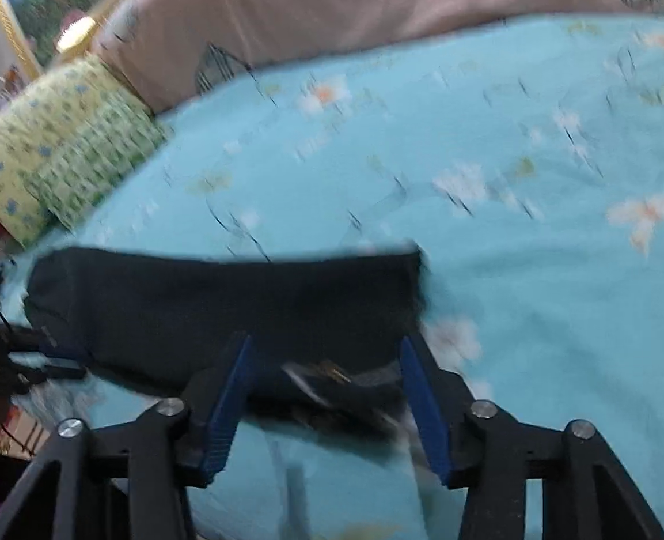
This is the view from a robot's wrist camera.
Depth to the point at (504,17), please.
About 16.9 inches
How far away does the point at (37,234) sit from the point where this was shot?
About 25.5 inches
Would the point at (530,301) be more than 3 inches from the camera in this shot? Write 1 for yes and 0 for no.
1
